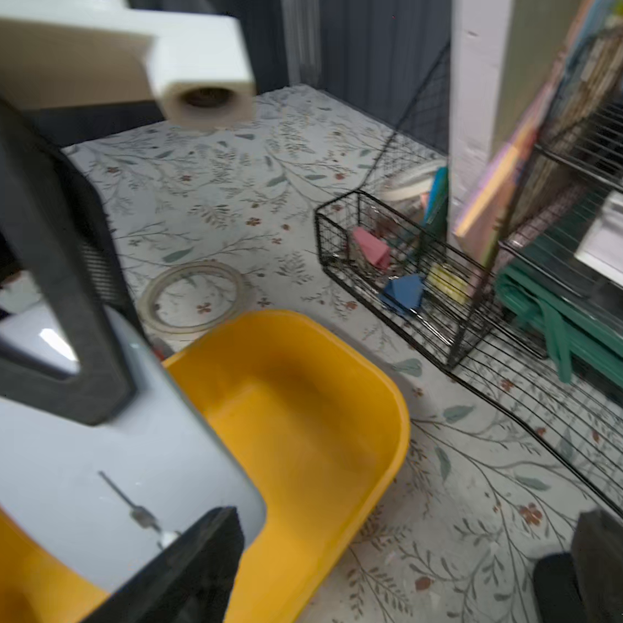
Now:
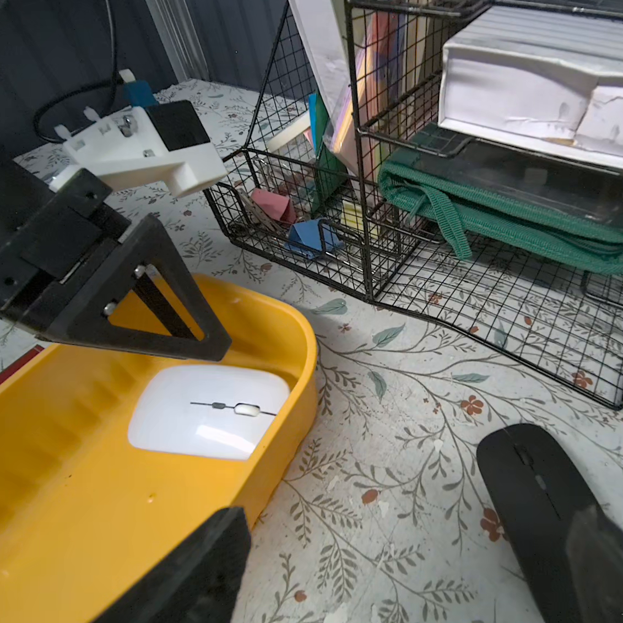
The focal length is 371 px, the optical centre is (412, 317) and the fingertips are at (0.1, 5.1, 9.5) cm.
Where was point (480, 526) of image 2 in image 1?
out of view
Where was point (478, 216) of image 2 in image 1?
[585, 342]
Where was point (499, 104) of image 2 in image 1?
out of view
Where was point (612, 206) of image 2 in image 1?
out of view
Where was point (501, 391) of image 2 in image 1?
[561, 507]
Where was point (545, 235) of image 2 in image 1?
out of view
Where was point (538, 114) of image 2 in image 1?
out of view
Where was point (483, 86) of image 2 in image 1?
out of view
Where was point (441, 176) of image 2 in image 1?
[557, 294]
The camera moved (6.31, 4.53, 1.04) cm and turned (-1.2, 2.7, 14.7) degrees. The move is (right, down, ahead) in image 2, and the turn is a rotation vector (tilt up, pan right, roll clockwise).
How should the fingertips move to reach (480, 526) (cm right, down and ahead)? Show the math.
Match in image 1: out of view, so can't triangulate
Depth ~ 22.6 cm
Right of the camera ~ 4.2 cm
Down from the camera ~ 11.9 cm
From the fingertips = (right, down, depth) - fingertips = (4.2, 11.9, 22.6) - (0.1, 5.1, 9.5) = (4.1, 6.8, 13.1) cm
Between the fingers? no
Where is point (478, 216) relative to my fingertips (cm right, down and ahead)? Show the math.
Match in image 1: (585, 342)
Lens distortion: small
Without the rotation = (585, 342) rotated by (1.2, -2.7, -14.7) degrees = (564, 292)
Parallax in x = 564 - 478 = 86 px
Pixels from centre = 564 - 412 = 152 px
Depth = (focal length * move right - pixels from centre * move ahead) / parallax = (371 * 6.31 - 152 * 1.04) / 86 = (2341.01 - 158.08) / 86 = 2182.93 / 86 = 25.4 cm
Right of the camera ~ 4.5 cm
Down from the camera ~ -6.4 cm
From the fingertips = (right, down, depth) - fingertips = (4.5, -6.4, 25.4) - (0.1, 5.1, 9.5) = (4.4, -11.5, 15.9) cm
Between the fingers? no
